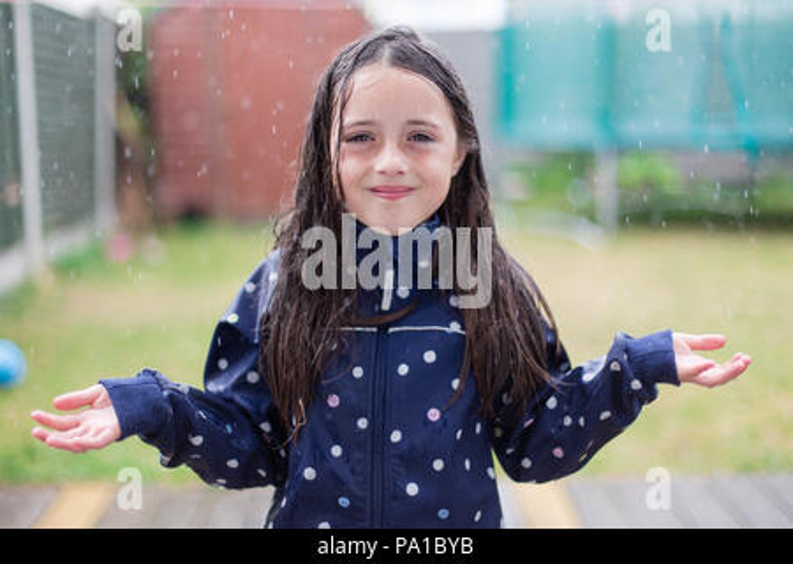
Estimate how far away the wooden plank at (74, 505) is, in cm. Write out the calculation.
Edge pixels: (33, 526), (114, 486)
Real span ≈ 26.3 cm
Span in pixels = √((114 - 33)² + (526 - 486)²) = 90 px
Focal length ≈ 890 px
Depth = focal length × real span / span in pixels = 890 × 26.3 / 90 = 260.1 cm
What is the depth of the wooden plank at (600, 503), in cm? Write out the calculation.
Edge pixels: (570, 479), (625, 525)
Real span ≈ 20.9 cm
Span in pixels = √((625 - 570)² + (525 - 479)²) = 72 px
Depth = focal length × real span / span in pixels = 890 × 20.9 / 72 = 258.3 cm
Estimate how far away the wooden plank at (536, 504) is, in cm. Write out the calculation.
Edge pixels: (502, 506), (576, 509)
Real span ≈ 21.3 cm
Span in pixels = √((576 - 502)² + (509 - 506)²) = 74 px
Depth = focal length × real span / span in pixels = 890 × 21.3 / 74 = 256.2 cm
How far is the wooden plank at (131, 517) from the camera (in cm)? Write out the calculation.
Edge pixels: (97, 526), (166, 494)
Real span ≈ 21.4 cm
Span in pixels = √((166 - 97)² + (526 - 494)²) = 76 px
Depth = focal length × real span / span in pixels = 890 × 21.4 / 76 = 250.6 cm
